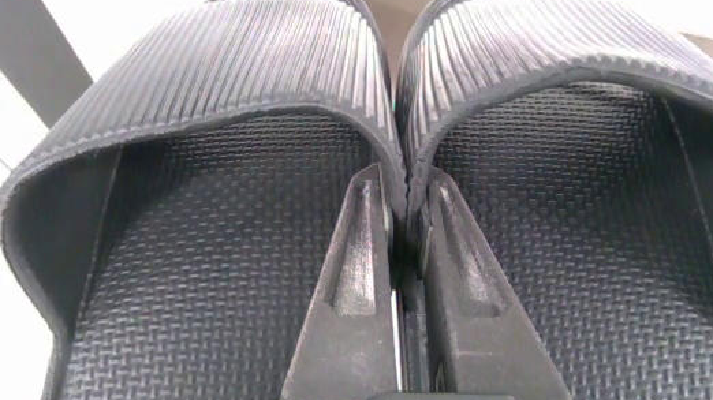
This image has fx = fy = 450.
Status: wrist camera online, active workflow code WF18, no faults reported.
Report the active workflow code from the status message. The active workflow code is WF18.
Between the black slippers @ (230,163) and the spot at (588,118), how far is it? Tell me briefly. The real-world distance between the spot at (588,118) and the black slippers @ (230,163) is approximately 4.3 inches.
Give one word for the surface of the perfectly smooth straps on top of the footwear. Ribbed
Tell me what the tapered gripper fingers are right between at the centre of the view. The two slippers
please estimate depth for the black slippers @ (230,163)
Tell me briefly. The distance between the lens and the black slippers @ (230,163) is 5.5 inches.
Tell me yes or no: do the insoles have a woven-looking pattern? Yes, they do.
